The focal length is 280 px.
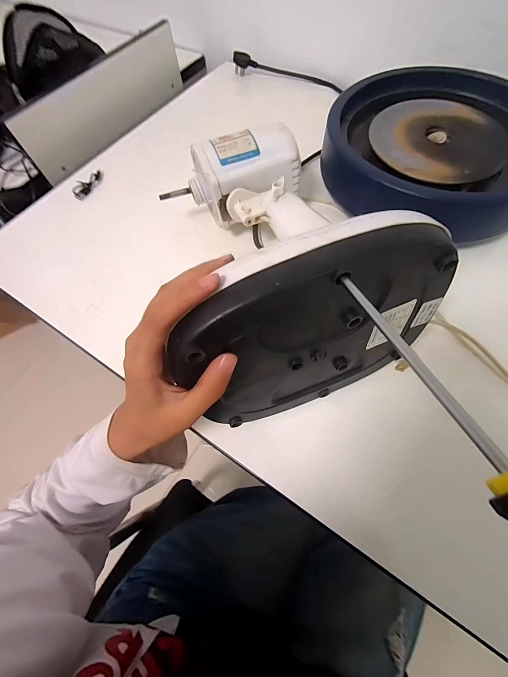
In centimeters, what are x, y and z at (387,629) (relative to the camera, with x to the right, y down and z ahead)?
(15.4, 33.6, 32.8)

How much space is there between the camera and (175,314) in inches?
6.23

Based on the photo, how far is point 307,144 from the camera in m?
0.551

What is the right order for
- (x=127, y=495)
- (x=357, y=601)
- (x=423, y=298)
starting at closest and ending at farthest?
(x=423, y=298) → (x=127, y=495) → (x=357, y=601)

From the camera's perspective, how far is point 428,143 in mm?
387

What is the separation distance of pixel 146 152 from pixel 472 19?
59.1 cm

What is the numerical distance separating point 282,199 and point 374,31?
0.488 metres

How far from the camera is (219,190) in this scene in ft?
1.153

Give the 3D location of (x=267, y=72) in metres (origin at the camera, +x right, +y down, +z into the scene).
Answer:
(0.030, -0.581, 0.620)

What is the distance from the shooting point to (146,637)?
25.1 centimetres

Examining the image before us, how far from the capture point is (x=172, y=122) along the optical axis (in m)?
0.570

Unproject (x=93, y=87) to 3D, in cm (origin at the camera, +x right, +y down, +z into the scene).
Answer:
(-29.7, -46.6, 52.5)

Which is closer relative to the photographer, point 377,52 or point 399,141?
point 399,141

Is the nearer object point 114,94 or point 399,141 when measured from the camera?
point 399,141

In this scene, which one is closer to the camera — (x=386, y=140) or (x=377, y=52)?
(x=386, y=140)

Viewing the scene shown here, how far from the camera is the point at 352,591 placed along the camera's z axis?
0.354 m

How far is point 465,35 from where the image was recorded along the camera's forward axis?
47.2cm

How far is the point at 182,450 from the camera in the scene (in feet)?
0.984

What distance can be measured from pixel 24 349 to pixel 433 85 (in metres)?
1.520

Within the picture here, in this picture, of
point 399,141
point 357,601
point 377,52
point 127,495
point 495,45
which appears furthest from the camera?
point 377,52

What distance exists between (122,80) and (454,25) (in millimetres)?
603

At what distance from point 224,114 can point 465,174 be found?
480 millimetres

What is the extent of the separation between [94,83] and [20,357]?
1103 mm
